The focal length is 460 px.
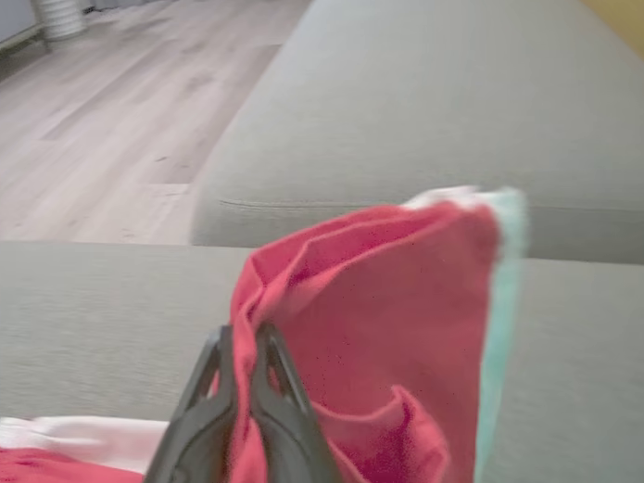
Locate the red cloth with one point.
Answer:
[376,301]

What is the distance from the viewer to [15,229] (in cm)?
109.3

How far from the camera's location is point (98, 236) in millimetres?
1046

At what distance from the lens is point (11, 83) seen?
7.195ft

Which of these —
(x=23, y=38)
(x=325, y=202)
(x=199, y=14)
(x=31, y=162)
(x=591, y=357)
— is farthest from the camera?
(x=199, y=14)

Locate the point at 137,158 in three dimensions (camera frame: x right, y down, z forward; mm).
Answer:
(-563, -256, 1365)

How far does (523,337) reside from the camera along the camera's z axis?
10.56 inches

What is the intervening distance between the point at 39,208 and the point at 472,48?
110.7 centimetres

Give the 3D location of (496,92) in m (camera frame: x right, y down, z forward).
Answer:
(0.189, -0.163, 0.572)

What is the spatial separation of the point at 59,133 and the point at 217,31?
121.6 cm

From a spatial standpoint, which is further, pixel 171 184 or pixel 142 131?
pixel 142 131

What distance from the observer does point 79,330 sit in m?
0.277

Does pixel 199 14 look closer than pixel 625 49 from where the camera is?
No

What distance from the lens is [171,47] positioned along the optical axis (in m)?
2.368

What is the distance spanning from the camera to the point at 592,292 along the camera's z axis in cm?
30.7

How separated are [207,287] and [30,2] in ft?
9.654

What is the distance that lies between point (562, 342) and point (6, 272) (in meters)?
0.404

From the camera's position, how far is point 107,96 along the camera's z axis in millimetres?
1863
